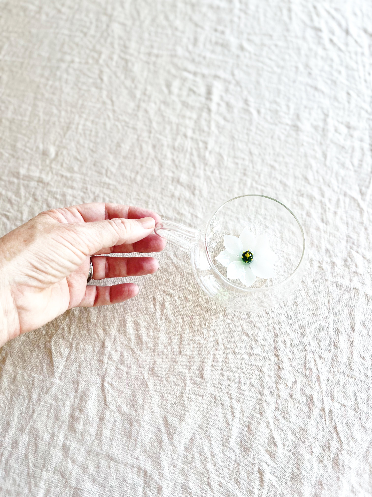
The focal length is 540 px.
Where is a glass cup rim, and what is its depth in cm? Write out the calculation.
Pixel: (249, 288)
Endpoints: (208, 219), (296, 272)
Size in pixels = √((296 - 208)² + (272 - 219)²) = 103 px
True size ≈ 7.5 cm
Depth = focal length · true size / size in pixels = 540 · 7.5 / 103 = 39.3 cm
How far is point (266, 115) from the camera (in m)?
0.51
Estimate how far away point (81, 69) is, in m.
0.54
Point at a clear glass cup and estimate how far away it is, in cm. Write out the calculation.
Pixel: (233, 224)
Endpoints: (155, 230), (305, 260)
Size in pixels = √((305 - 155)² + (260 - 230)²) = 153 px
True size ≈ 12.0 cm
Depth = focal length · true size / size in pixels = 540 · 12.0 / 153 = 42.4 cm
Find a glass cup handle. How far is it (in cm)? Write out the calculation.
Pixel: (177, 234)
Endpoints: (155, 225), (195, 241)
Size in pixels = √((195 - 155)² + (241 - 225)²) = 43 px
True size ≈ 3.4 cm
Depth = focal length · true size / size in pixels = 540 · 3.4 / 43 = 42.7 cm
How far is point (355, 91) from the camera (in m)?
0.52
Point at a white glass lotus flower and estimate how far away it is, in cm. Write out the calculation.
Pixel: (247, 257)
Endpoints: (224, 247), (273, 269)
Size in pixels = √((273 - 224)² + (269 - 247)²) = 54 px
True size ≈ 4.2 cm
Depth = focal length · true size / size in pixels = 540 · 4.2 / 54 = 42.0 cm
